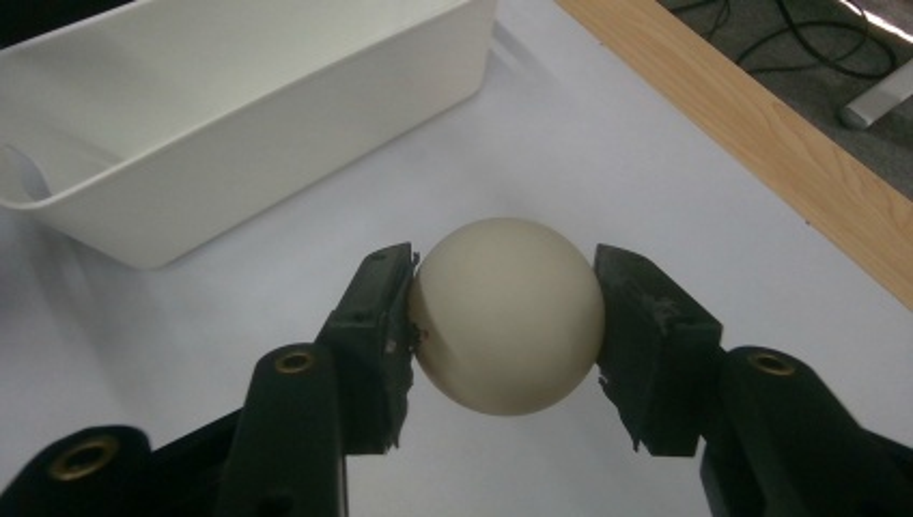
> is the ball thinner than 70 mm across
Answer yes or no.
yes
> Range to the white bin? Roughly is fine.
305 mm
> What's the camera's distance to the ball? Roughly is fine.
87 mm
